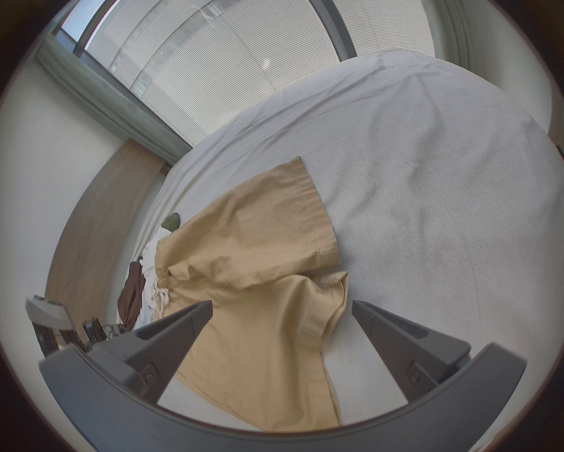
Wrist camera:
Is it the point at (358, 124) or the point at (260, 93) that's closer to the camera?
point at (358, 124)
Next: the point at (403, 293) or the point at (179, 284), which is closer to the camera?
point at (403, 293)
Quick sanity check: the point at (285, 285) more than 0.07 metres out from the camera? Return a boolean.
true
Who is nearer to the camera, the point at (334, 362) or the point at (298, 149)?
point at (334, 362)
Tell me how far it is between the point at (285, 285) and the point at (358, 124). [m] Just the number.
0.332
